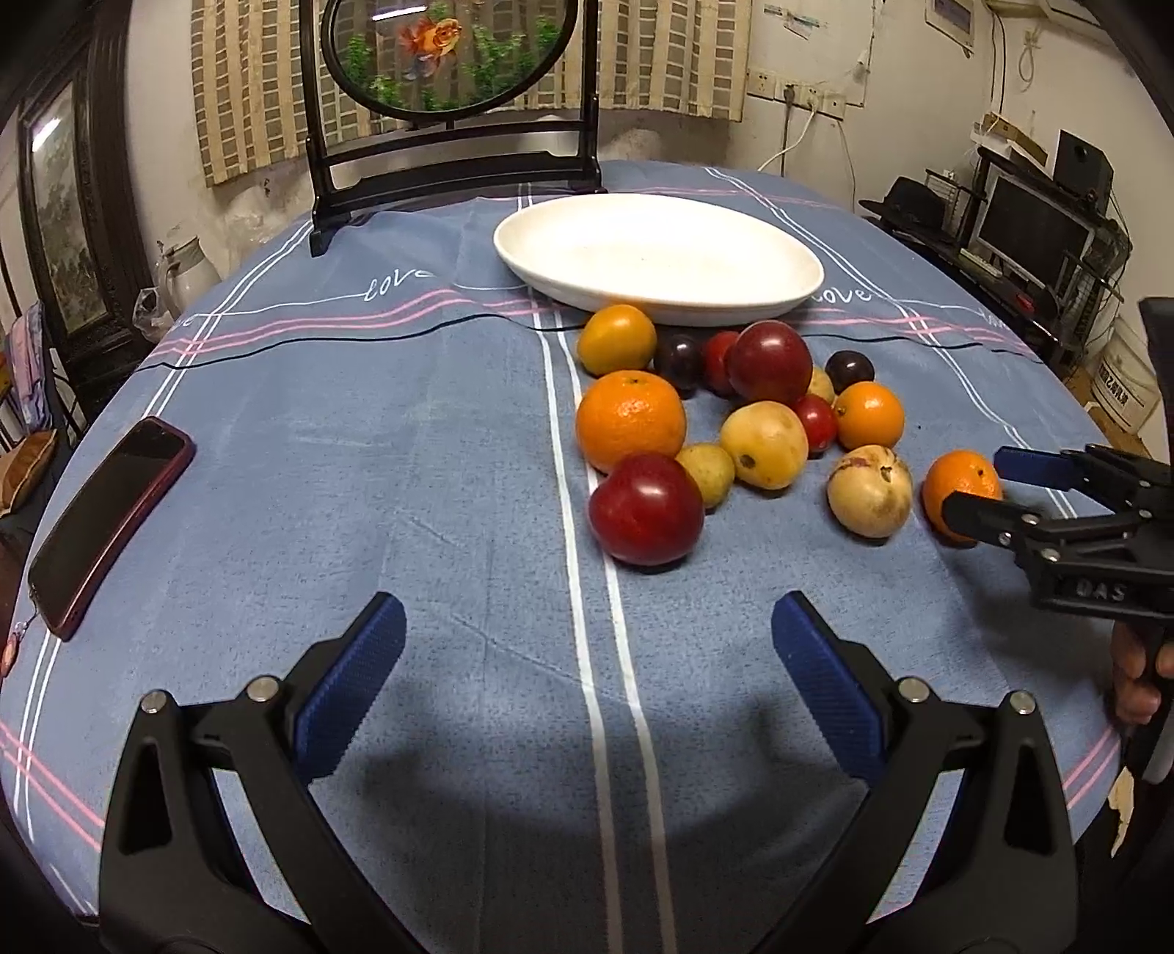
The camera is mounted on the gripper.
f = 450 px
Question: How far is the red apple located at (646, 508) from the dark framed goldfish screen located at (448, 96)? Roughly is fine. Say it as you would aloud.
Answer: fifty-four centimetres

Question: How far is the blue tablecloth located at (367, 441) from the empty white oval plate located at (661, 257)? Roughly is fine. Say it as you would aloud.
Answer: twenty-seven centimetres

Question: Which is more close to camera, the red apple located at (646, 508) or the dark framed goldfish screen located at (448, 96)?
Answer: the red apple

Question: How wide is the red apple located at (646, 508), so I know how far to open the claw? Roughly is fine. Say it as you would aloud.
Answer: four centimetres

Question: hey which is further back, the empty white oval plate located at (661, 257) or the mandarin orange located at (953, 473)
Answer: the empty white oval plate

